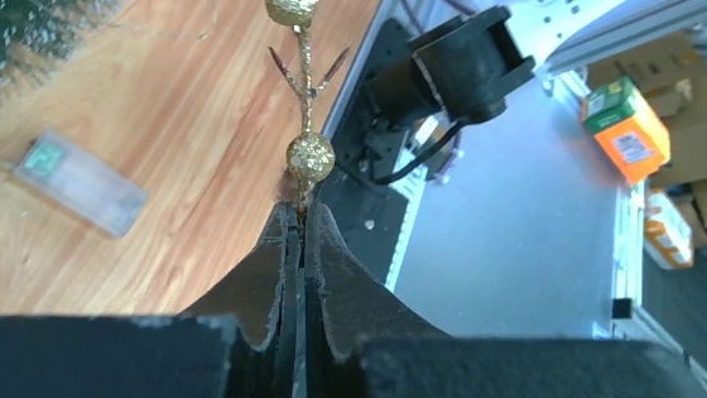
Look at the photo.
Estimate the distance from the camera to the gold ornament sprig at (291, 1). 0.129 m
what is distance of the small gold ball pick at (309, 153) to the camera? 0.131 m
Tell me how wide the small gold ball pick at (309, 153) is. 0.012 m
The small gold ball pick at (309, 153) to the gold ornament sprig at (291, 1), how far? 0.036 m
